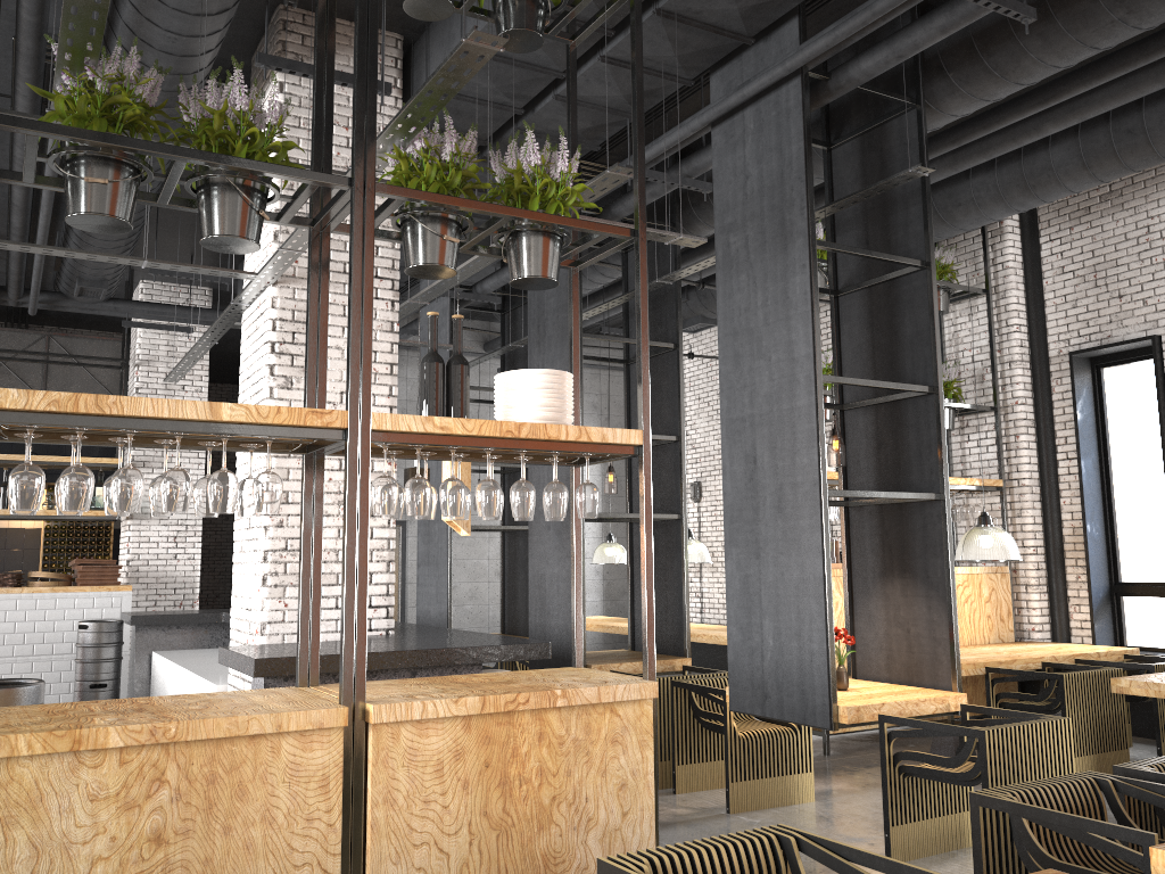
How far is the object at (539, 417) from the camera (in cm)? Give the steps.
Edge pixels: (495, 412), (573, 417)
Real size: about 33.0 cm
Size in pixels = sqrt((573 - 495)^2 + (417 - 412)^2) = 78 px
Focal length: about 1010 px
Depth = focal length * real size / size in pixels = 1010 * 33.0 / 78 = 427.3 cm
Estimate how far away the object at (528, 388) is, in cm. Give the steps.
Edge pixels: (493, 388), (572, 387)
Real size: about 33.3 cm
Size in pixels = sqrt((572 - 493)^2 + (388 - 387)^2) = 79 px
Depth = focal length * real size / size in pixels = 1010 * 33.3 / 79 = 425.7 cm
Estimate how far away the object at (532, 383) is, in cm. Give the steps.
Edge pixels: (493, 381), (572, 381)
Real size: about 33.4 cm
Size in pixels = 572 - 493 = 79 px
Depth = focal length * real size / size in pixels = 1010 * 33.4 / 79 = 427.0 cm
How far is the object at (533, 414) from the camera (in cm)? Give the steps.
Edge pixels: (493, 413), (573, 416)
Real size: about 33.4 cm
Size in pixels = sqrt((573 - 493)^2 + (416 - 413)^2) = 80 px
Depth = focal length * real size / size in pixels = 1010 * 33.4 / 80 = 421.7 cm
